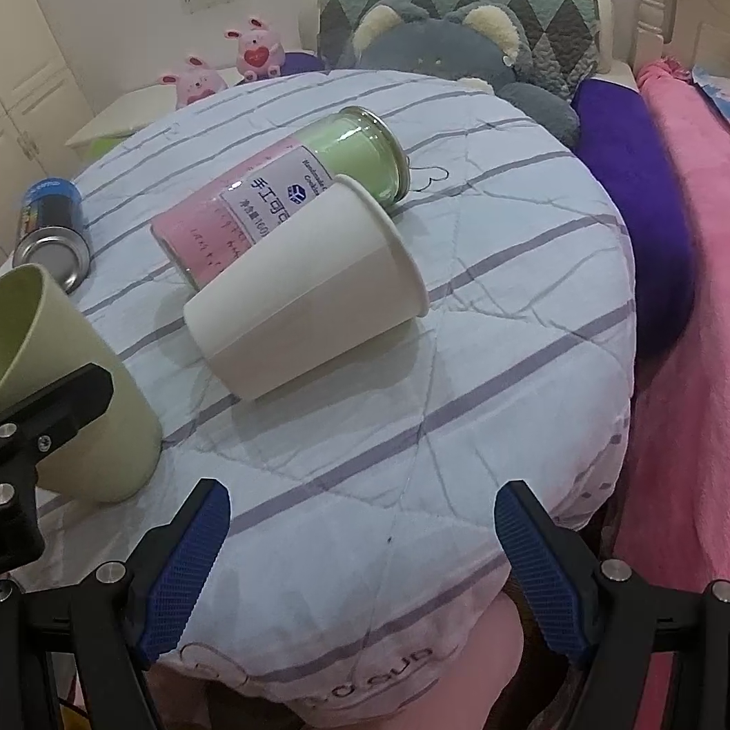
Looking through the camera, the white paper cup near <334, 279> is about 0.150m away.
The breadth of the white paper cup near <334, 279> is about 0.056m.
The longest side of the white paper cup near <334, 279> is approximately 0.085m.
